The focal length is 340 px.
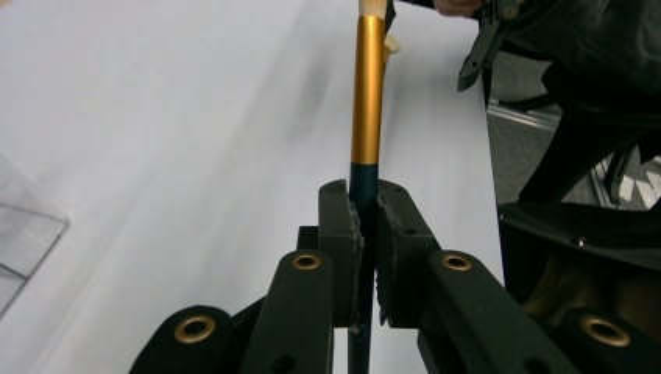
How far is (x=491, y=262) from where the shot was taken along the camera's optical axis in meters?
0.263

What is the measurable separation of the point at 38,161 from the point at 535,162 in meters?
1.442

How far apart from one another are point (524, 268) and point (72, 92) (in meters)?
0.486

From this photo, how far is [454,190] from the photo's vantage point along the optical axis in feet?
0.969

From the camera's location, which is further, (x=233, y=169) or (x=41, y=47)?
(x=41, y=47)

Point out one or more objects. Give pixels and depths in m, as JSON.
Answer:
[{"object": "pencil", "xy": [367, 102], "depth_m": 0.093}]

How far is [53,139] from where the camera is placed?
26.2cm

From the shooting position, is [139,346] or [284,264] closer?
[284,264]

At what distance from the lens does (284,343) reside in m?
0.051

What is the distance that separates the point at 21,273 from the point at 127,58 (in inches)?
8.40

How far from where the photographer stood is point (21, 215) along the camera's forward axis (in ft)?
0.618

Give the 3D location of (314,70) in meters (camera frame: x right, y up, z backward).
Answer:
(-0.017, 0.121, -0.353)

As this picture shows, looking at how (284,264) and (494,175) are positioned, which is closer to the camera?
(284,264)

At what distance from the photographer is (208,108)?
0.303 meters

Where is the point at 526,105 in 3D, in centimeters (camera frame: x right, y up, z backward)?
(83.0, 34.9, -142.8)

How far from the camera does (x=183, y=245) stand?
0.233m

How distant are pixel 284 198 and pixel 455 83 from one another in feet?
0.803

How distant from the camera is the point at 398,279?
3.13 inches
